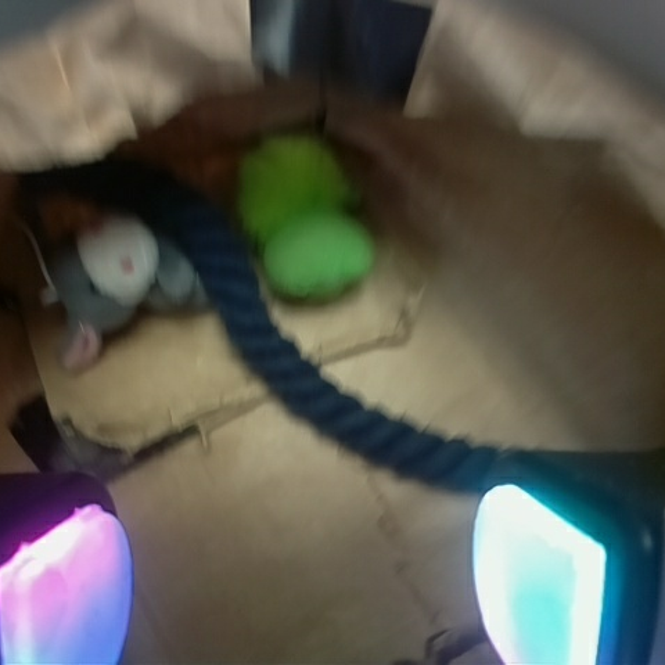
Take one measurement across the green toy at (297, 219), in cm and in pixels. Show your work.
Real size ~ 4.1 cm
Edge pixels: (253, 240), (354, 194)
Size in pixels = sqrt((354 - 253)**2 + (240 - 194)**2) = 111 px
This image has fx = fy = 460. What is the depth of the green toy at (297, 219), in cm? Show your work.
Distance = focal length * real size / size in pixels = 460 * 4.1 / 111 = 17.0 cm
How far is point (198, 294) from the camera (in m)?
0.160
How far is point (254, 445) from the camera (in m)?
0.172
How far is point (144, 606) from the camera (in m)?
0.164
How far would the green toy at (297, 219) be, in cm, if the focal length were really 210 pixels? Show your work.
Distance = focal length * real size / size in pixels = 210 * 4.1 / 111 = 7.8 cm
